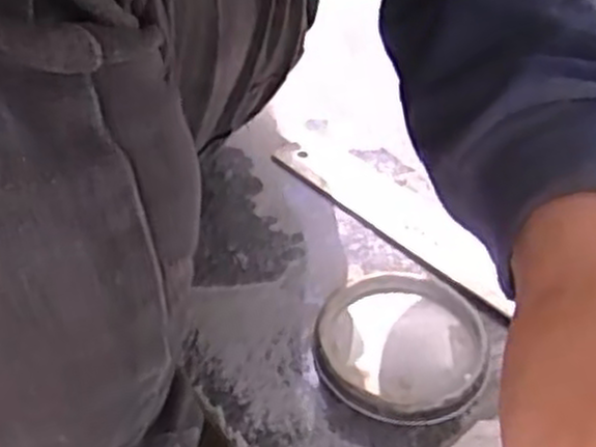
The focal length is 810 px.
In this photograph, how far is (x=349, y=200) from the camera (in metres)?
0.514

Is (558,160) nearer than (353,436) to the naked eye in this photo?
Yes

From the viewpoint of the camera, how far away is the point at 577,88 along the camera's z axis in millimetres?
255

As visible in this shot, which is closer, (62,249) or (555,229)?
(62,249)

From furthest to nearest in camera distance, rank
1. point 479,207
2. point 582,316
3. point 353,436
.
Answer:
point 353,436 > point 479,207 > point 582,316

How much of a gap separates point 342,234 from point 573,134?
0.840 feet

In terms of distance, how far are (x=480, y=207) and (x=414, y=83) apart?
0.066m

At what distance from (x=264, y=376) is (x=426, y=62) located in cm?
18.9

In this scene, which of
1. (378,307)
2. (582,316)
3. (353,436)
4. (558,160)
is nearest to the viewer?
(582,316)

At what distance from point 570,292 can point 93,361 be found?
0.122m

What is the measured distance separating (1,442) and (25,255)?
0.189 feet

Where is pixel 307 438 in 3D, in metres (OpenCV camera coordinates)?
(0.004, 0.101, 0.392)

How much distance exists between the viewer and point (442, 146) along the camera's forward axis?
28.7 cm

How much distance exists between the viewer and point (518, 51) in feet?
0.861

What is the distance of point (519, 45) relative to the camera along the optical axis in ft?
0.873

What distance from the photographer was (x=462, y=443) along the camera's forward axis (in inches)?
14.82

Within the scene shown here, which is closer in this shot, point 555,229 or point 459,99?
point 555,229

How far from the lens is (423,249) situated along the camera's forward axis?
486 mm

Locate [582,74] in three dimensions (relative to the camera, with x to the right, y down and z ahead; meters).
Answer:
(0.091, -0.048, 0.261)

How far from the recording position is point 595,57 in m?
0.266

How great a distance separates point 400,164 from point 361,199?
48mm

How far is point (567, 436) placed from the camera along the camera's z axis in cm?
19.0

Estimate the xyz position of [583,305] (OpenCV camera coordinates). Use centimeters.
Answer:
(7.3, 2.1, 21.3)
